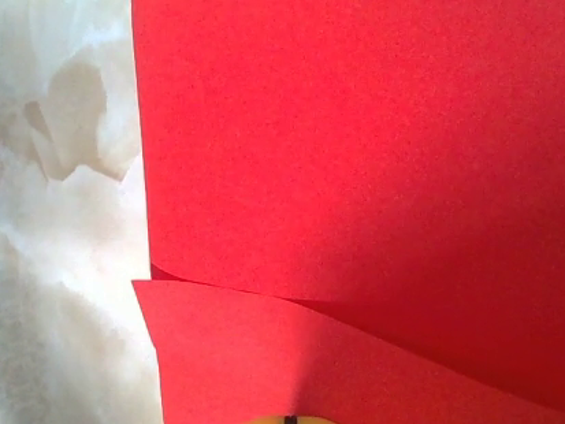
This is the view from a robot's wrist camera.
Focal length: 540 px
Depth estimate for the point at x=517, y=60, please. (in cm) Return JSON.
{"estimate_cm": 6.2}
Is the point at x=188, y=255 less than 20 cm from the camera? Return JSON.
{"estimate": true}
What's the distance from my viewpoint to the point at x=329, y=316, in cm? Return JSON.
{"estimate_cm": 8.5}
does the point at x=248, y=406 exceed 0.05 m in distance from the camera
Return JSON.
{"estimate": true}
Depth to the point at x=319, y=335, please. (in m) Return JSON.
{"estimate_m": 0.087}
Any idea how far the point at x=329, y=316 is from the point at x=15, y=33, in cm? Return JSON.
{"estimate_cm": 11.3}
